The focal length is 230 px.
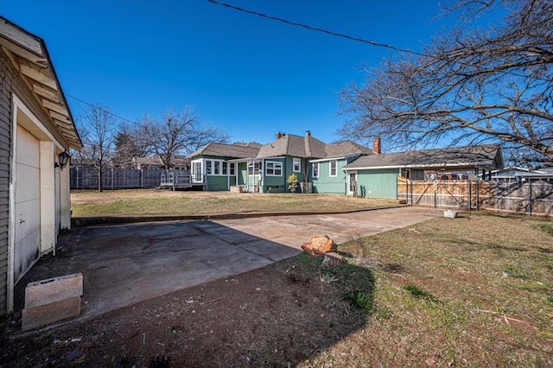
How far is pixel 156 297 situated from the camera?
8.81ft

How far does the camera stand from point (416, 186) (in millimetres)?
13906

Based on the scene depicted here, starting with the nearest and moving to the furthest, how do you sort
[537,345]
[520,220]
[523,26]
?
[537,345]
[523,26]
[520,220]

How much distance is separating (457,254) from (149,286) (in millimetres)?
5243

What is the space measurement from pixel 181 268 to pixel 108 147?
22393mm

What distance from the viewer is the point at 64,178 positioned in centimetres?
631

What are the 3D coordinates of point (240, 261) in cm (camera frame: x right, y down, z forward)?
(-61, 131, 396)

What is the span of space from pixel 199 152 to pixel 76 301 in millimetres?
19549

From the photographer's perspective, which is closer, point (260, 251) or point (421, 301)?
point (421, 301)

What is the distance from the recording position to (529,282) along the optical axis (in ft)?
10.5

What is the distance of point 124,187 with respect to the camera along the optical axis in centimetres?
2391

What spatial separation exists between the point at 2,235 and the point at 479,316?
4848 mm

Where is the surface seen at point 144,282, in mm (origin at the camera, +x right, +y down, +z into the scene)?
(-1732, 1301, 3088)

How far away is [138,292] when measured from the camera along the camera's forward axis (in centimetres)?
281

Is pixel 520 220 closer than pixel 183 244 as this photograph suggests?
No

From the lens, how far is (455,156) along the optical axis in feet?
29.0

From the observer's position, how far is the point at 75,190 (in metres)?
20.8

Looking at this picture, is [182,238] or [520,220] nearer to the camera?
[182,238]

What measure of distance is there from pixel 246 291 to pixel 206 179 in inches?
729

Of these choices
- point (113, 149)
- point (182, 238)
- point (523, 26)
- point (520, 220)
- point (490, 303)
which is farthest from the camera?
point (113, 149)

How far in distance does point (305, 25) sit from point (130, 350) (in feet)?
20.2

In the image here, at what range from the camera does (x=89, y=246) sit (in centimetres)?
476

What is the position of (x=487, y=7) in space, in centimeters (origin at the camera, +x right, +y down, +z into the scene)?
(364, -304, 405)
